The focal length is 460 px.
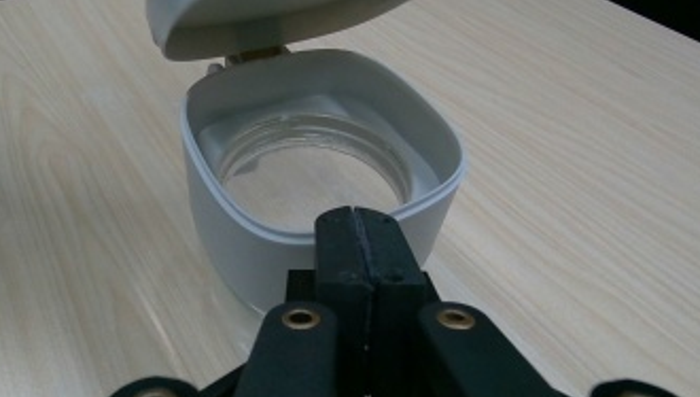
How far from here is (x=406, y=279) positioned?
0.077m

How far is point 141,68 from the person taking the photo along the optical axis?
12.29 inches

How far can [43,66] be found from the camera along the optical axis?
0.300m

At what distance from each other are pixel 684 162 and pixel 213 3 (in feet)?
1.094

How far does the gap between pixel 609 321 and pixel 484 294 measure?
6.0 cm

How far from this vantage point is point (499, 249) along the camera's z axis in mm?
248

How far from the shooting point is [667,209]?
0.950 feet

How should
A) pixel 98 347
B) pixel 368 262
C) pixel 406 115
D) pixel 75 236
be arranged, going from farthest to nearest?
pixel 75 236 → pixel 98 347 → pixel 406 115 → pixel 368 262

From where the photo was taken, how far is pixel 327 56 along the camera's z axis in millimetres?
160

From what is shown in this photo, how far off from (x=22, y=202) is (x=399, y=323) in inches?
9.04

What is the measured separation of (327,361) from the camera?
62mm

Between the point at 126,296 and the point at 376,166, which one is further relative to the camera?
the point at 126,296

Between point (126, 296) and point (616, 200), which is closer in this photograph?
point (126, 296)

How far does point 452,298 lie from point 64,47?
312mm

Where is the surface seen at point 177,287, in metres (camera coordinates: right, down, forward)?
(-0.079, 0.041, 0.203)

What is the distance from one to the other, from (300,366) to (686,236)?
292 millimetres

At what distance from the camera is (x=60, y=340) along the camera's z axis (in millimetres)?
179

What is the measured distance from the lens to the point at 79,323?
18.5 centimetres

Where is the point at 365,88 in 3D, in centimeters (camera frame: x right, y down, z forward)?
(0.5, -3.8, 16.1)

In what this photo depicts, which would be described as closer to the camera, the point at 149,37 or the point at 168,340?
the point at 168,340

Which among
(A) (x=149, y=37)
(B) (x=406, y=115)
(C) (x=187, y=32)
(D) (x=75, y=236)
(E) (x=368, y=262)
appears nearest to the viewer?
(E) (x=368, y=262)

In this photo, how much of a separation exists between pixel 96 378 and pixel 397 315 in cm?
15.3

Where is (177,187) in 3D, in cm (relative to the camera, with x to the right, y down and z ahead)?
(-9.4, -0.6, 24.4)
